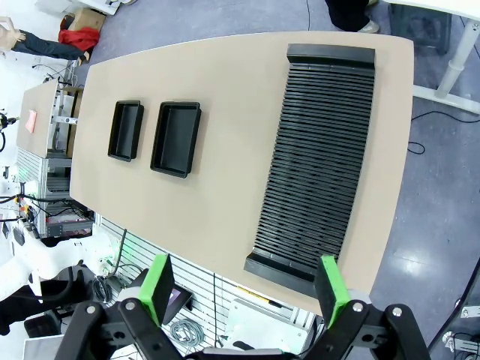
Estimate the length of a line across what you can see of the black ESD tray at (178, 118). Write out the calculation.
Physical span ≈ 19.2 cm
Opposite edges: (169, 174), (181, 102)
Apparent span = √((181 - 169)² + (174 - 102)²) = 73 px
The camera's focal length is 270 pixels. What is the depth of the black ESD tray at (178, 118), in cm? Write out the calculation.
Distance = focal length · physical span / apparent span = 270 · 19.2 / 73 = 71.0 cm
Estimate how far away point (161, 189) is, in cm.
73.6
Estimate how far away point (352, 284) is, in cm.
47.7
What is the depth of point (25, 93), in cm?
204.9
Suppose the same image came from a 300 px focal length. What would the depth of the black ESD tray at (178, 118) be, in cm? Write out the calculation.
Distance = focal length · physical span / apparent span = 300 · 19.2 / 73 = 78.9 cm
